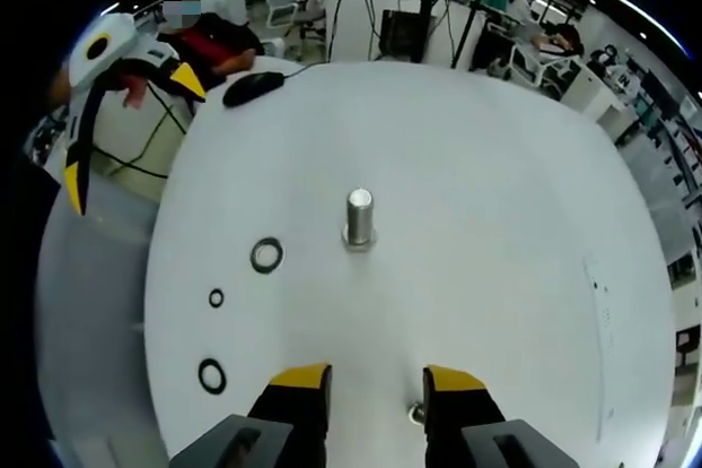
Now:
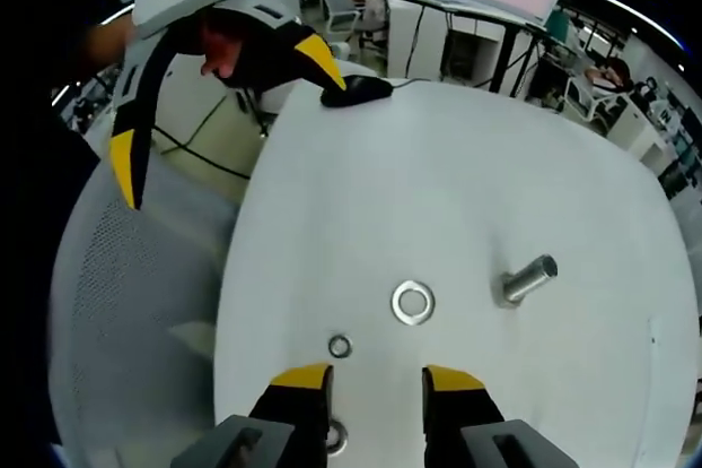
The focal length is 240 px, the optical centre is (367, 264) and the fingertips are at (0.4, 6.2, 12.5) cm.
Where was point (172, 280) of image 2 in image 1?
[114, 277]
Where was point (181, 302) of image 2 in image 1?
[122, 294]
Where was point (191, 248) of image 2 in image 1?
[126, 248]
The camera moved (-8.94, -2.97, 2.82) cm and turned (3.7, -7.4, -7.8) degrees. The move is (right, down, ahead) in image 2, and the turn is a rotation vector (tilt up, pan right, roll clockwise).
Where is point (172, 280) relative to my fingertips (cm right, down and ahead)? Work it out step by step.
Same point in image 1: (114, 277)
Lens distortion: too large to triangulate
Depth ≈ 16.0 cm
Right of the camera ≈ -17.3 cm
Down from the camera ≈ 1.5 cm
From the fingertips = (right, down, depth) - fingertips = (-17.3, 1.5, 16.0) - (0.4, 6.2, 12.5) = (-17.7, -4.7, 3.5) cm
Would the fingertips close on that exact spot? no
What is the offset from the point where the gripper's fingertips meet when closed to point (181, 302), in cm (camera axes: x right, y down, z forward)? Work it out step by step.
Same point in image 1: (122, 294)
Lens distortion: too large to triangulate
Depth ≈ 16.6 cm
Right of the camera ≈ -16.8 cm
Down from the camera ≈ 3.4 cm
From the fingertips = (right, down, depth) - fingertips = (-16.8, 3.4, 16.6) - (0.4, 6.2, 12.5) = (-17.2, -2.8, 4.1) cm
Would the fingertips close on that exact spot? no
